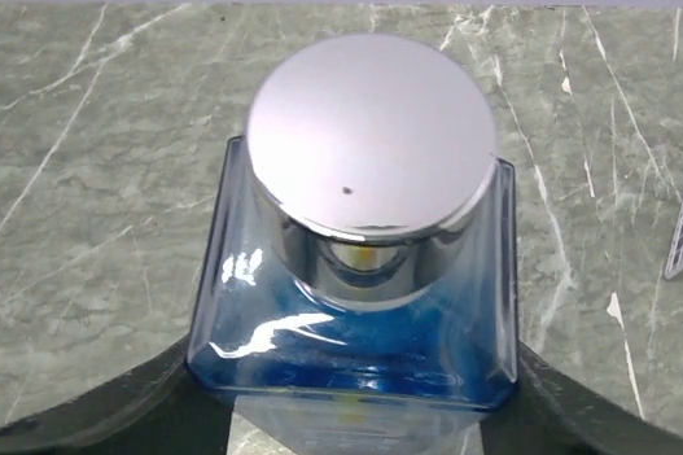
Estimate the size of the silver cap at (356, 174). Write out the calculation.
True span ≈ 4.1 cm
Edges: (305, 282), (419, 44)
Apparent span = √((419 - 305)² + (282 - 44)²) = 264 px
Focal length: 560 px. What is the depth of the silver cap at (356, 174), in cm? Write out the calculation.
Depth = focal length × true span / apparent span = 560 × 4.1 / 264 = 8.7 cm
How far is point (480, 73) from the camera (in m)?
0.469
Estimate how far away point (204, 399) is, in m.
0.111
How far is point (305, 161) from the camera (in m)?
0.078
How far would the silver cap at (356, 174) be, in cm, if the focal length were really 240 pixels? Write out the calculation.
Depth = focal length × true span / apparent span = 240 × 4.1 / 264 = 3.7 cm
